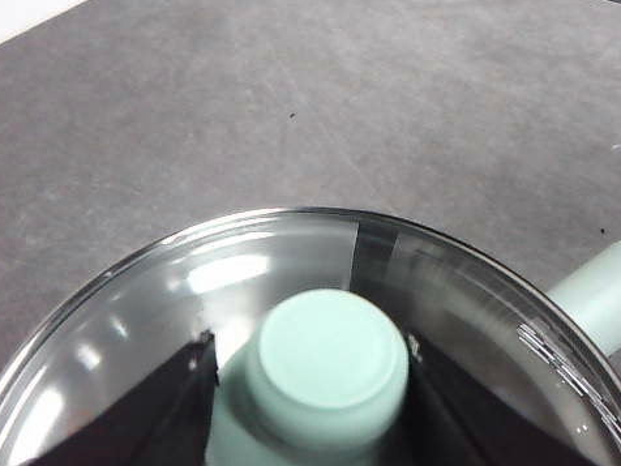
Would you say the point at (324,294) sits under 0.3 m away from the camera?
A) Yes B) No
A
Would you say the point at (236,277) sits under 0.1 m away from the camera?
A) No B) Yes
A
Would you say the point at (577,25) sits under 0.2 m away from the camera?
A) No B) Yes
A
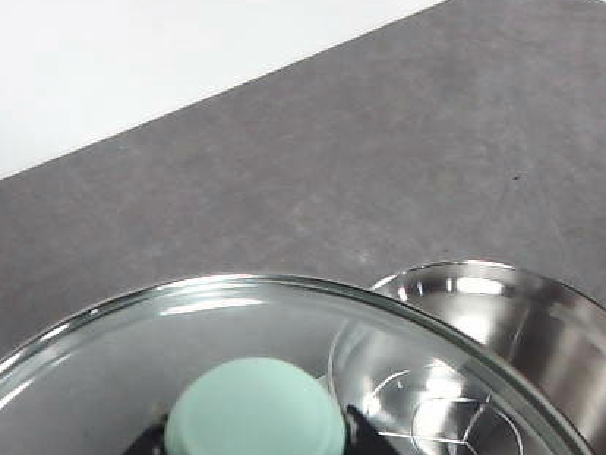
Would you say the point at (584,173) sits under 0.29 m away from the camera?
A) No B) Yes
A
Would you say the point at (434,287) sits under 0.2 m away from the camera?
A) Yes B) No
B
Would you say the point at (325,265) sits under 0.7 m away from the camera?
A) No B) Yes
B
